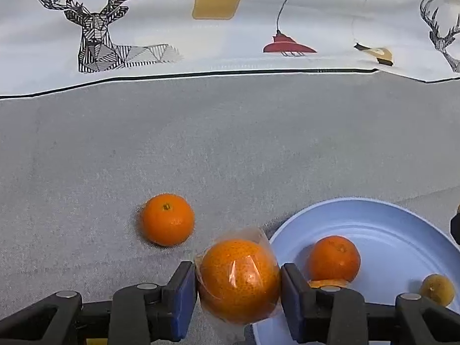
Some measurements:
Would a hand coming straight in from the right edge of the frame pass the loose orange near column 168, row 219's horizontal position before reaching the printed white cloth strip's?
no

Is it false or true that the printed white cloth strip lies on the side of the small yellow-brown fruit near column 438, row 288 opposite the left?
false

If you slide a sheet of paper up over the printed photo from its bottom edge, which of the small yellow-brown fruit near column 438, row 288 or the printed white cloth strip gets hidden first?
the small yellow-brown fruit

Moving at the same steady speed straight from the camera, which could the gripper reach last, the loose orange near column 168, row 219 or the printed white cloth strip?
the printed white cloth strip

